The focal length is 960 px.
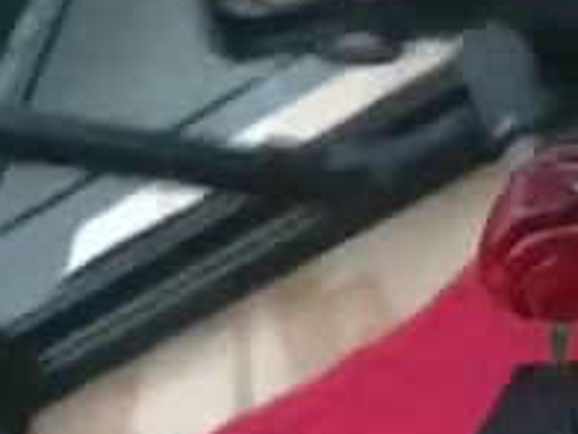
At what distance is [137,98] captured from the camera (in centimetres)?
312.4

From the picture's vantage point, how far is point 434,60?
54.9 cm

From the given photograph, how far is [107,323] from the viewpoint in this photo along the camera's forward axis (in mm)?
542

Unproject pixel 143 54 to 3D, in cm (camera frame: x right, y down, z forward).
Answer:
(-47.4, -54.7, 339.8)

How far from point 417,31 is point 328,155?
298mm

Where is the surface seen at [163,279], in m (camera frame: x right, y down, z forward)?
(-0.065, 0.034, 0.544)

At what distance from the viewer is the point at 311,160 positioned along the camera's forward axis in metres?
0.48

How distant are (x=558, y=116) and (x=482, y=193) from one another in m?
0.05

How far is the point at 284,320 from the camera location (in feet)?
1.57

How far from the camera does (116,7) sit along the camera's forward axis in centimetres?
400.4

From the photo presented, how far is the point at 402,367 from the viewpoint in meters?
0.38

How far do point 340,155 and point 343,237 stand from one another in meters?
0.04

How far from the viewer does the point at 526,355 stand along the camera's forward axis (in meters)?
0.34

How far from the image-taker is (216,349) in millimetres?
494

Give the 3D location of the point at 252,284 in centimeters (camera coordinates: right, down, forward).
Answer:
(-1.7, 3.6, 51.3)
